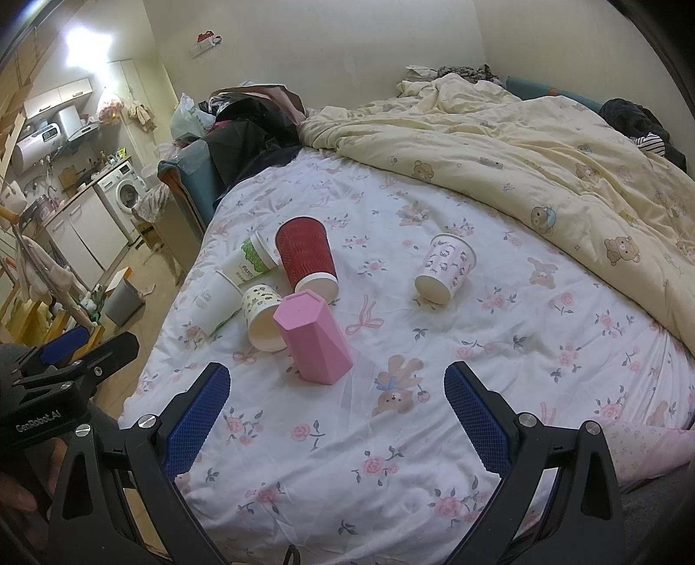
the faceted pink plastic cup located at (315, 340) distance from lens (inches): 9.7
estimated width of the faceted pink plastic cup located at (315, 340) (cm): 5.5
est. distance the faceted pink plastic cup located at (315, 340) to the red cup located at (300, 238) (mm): 184
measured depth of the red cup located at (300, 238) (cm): 38.1
